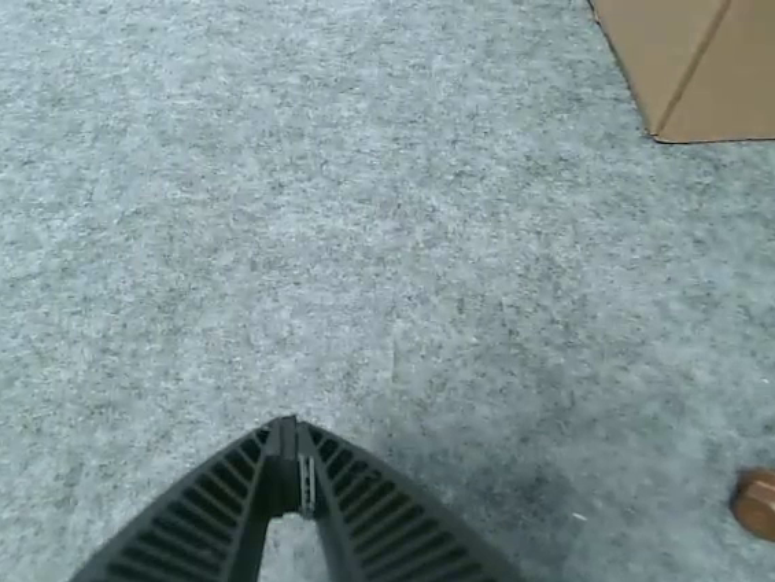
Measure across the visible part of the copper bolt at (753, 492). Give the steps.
Real size ≈ 1.7 cm
Endpoints: (753, 470), (753, 533)
Size in the image = 533 - 470 = 63 px
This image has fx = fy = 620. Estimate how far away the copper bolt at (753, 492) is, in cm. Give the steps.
Depth = focal length * real size / size in the image = 620 * 1.7 / 63 = 16.7 cm
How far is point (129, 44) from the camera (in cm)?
29.4
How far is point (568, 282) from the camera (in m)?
0.219
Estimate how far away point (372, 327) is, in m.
0.211
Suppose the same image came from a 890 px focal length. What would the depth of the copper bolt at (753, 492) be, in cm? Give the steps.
Depth = focal length * real size / size in the image = 890 * 1.7 / 63 = 24.0 cm
